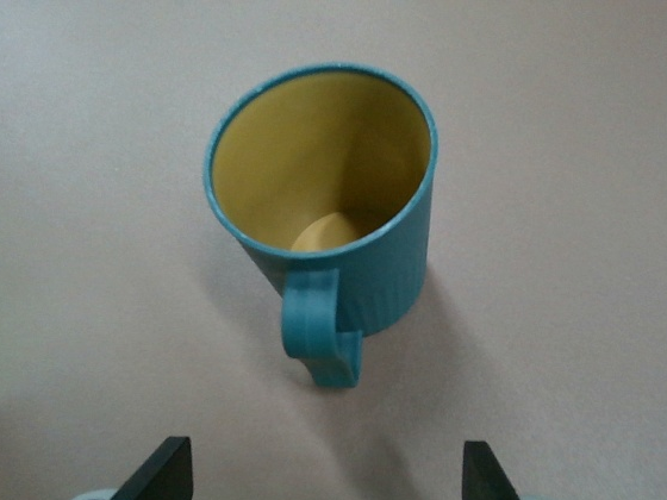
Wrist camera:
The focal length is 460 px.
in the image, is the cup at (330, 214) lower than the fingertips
No.
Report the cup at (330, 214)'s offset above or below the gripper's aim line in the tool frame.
For the arm to point straight at the cup at (330, 214), its up/down shift in the gripper frame is 9.6 cm up.
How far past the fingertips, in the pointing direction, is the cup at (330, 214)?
Along the gripper's pointing direction, the cup at (330, 214) lies ahead of the fingertips by 9.8 cm.
